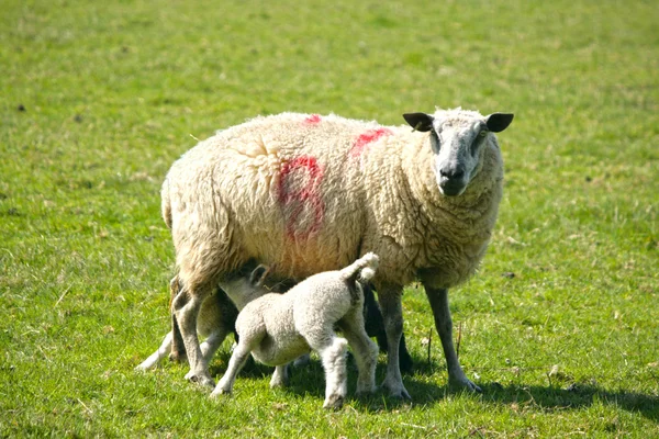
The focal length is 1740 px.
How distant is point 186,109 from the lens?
30719 millimetres

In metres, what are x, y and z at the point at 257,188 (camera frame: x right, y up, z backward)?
(-0.57, 0.25, -13.75)

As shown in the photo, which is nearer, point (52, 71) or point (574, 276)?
point (574, 276)

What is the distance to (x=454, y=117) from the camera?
1316cm

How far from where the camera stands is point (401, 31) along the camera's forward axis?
43781 millimetres

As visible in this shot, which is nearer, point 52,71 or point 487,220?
point 487,220

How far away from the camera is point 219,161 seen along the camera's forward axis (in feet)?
46.3

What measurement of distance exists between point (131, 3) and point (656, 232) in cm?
2535

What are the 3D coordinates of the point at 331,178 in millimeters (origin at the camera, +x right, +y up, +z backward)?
(13, 327, -13812)

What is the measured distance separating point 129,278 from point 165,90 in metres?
15.8

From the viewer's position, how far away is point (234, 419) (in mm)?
11578

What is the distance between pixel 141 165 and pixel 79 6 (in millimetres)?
19539

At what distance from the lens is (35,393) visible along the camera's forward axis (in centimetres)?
1178

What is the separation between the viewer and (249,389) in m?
13.1

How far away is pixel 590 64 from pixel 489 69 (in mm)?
3072

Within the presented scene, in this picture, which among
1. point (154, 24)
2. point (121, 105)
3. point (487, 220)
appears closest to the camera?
point (487, 220)

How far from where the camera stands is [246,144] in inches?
561

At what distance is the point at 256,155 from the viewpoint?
14.1 metres

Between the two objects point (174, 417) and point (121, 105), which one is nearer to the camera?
point (174, 417)

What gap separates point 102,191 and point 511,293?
6.34m

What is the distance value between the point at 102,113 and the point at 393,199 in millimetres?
16405

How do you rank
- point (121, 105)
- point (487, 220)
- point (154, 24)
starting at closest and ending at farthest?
point (487, 220) → point (121, 105) → point (154, 24)

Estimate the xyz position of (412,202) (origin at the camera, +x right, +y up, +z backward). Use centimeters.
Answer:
(65, 13, -1357)
